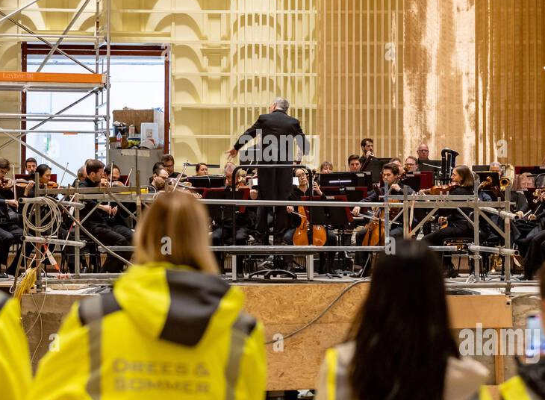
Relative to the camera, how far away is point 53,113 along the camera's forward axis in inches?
628

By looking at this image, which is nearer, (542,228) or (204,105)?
(542,228)

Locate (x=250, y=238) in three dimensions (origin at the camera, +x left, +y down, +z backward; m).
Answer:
(0.23, 0.40, -10.45)

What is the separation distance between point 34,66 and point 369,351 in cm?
1554

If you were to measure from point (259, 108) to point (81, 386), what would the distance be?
14480mm

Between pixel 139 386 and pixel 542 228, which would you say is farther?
pixel 542 228

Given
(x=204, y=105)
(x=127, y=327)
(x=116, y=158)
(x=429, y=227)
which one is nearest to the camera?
(x=127, y=327)

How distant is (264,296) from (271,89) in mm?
8682

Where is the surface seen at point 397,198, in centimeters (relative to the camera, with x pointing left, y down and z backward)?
(-121, -2, -977)

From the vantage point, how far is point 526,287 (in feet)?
30.6

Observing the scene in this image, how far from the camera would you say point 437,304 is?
238 centimetres

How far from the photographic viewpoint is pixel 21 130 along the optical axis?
14823mm

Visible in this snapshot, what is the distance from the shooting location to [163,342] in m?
2.52

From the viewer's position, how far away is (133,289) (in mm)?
2520

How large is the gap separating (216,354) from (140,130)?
13.9m

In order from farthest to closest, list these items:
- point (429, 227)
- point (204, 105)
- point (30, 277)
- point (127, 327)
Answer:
point (204, 105), point (429, 227), point (30, 277), point (127, 327)

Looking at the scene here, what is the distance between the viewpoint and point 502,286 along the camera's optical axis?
364 inches

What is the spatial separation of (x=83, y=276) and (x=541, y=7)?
10174 millimetres

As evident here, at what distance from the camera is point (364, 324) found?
240cm

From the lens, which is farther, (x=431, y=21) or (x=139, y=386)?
(x=431, y=21)

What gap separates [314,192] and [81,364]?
8.22 m

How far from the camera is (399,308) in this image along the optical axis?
7.77 feet

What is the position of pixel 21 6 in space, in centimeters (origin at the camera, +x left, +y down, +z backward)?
(421, -325, -1696)
